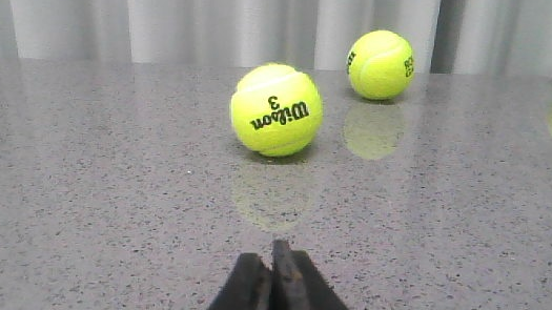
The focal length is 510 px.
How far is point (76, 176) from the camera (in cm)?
35.8
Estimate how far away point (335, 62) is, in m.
0.644
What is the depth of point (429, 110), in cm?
50.3
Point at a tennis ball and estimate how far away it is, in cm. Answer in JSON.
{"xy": [274, 105], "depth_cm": 35.7}
